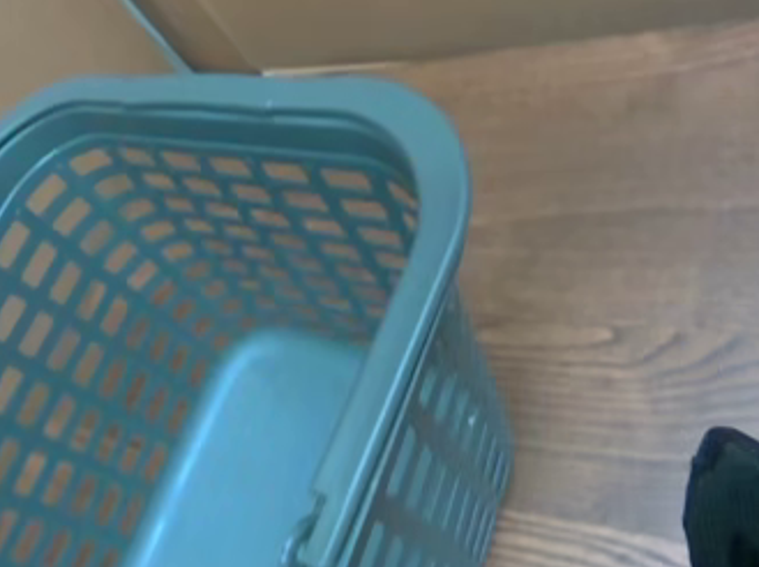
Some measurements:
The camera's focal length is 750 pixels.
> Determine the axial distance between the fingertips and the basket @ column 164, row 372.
35.1 cm
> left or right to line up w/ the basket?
Left
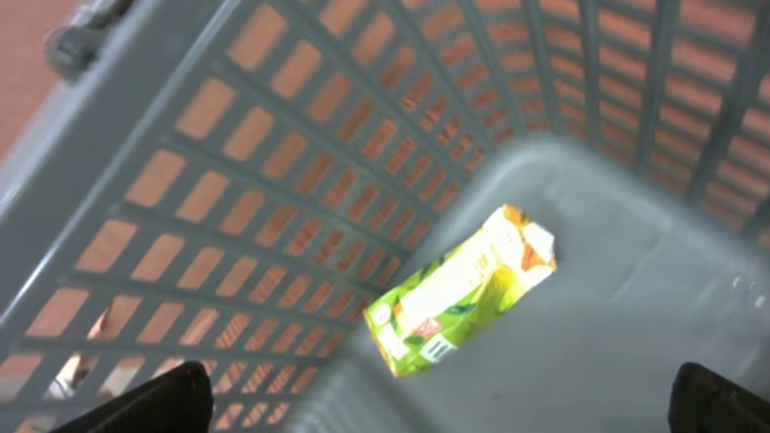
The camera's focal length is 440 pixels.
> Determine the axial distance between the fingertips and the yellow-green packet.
16.8 cm
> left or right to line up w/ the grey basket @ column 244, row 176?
Left
